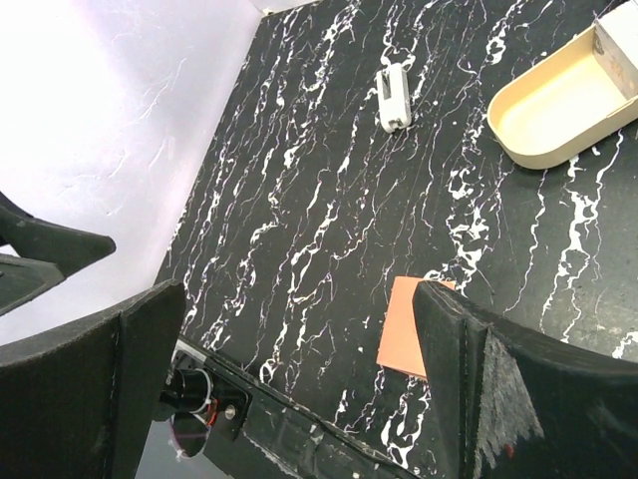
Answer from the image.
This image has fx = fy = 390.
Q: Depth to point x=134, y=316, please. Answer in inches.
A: Around 4.3 in.
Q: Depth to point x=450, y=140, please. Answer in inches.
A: Around 19.9 in.
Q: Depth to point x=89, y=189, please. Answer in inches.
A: Around 28.3 in.
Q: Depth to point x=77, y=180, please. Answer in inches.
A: Around 27.7 in.
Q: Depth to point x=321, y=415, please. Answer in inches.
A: Around 19.3 in.
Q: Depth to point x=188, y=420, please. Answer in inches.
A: Around 23.4 in.
